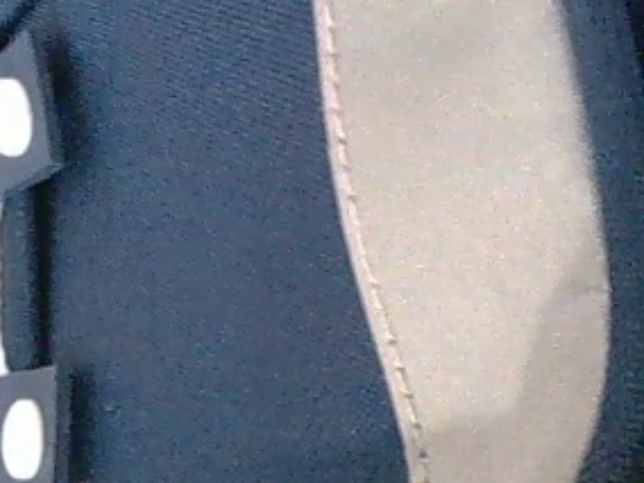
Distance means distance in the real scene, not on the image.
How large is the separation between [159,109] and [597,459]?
0.090 meters

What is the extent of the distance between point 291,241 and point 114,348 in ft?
0.146

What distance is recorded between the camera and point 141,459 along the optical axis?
147mm

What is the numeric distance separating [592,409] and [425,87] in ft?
0.140

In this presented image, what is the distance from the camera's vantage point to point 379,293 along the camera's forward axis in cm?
11.2

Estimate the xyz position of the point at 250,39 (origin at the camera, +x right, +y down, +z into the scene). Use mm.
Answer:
(-11, -30, 135)

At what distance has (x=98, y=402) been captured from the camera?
0.155m

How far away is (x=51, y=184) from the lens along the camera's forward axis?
6.60 inches

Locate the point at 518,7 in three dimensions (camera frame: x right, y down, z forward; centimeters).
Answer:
(2.2, -2.6, 10.3)

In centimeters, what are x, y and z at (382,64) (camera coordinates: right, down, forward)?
(0.7, -2.2, 11.3)

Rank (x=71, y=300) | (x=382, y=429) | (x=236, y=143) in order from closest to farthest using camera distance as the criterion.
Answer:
(x=382, y=429) → (x=236, y=143) → (x=71, y=300)

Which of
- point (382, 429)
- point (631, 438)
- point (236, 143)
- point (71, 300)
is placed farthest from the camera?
point (71, 300)

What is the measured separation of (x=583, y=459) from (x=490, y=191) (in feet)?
0.104

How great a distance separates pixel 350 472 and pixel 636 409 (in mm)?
42

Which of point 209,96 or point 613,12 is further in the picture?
point 209,96

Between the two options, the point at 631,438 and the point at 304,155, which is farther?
the point at 304,155

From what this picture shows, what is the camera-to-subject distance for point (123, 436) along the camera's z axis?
0.493ft

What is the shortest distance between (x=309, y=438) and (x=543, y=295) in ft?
0.138

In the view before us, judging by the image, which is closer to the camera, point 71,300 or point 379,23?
point 379,23

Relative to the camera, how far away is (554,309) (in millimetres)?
99

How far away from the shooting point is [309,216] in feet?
0.417

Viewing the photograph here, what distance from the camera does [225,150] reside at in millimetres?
138

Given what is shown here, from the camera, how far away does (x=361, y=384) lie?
0.390 feet
